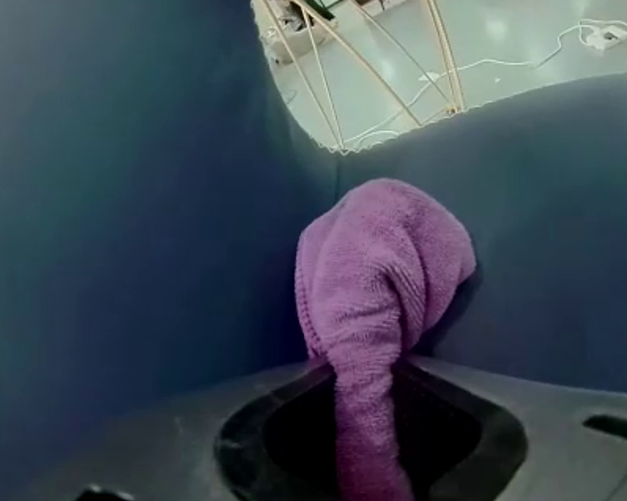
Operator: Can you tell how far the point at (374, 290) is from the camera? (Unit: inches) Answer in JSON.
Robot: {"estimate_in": 3.5}
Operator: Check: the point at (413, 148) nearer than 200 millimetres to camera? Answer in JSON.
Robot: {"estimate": true}
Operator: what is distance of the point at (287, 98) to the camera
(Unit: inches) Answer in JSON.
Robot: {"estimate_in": 64.5}
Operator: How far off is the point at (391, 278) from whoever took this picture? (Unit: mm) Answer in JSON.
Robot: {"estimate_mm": 90}
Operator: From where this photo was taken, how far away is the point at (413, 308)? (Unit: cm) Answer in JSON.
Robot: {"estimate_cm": 9.0}
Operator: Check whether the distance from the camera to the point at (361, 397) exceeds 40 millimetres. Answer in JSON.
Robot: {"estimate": true}
